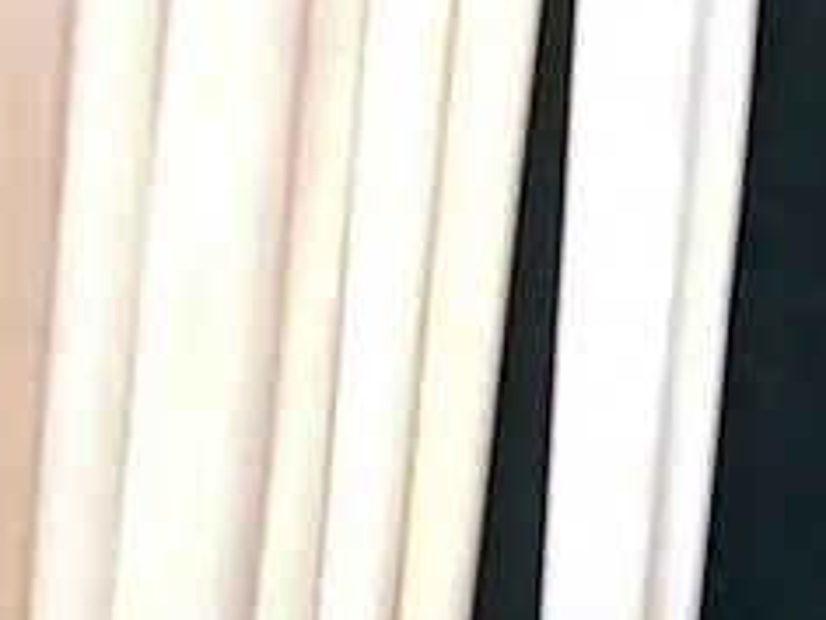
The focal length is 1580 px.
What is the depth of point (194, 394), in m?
0.11
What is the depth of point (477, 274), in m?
0.11
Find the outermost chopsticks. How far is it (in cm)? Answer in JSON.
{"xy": [663, 211], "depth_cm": 10.9}
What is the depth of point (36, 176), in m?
0.11
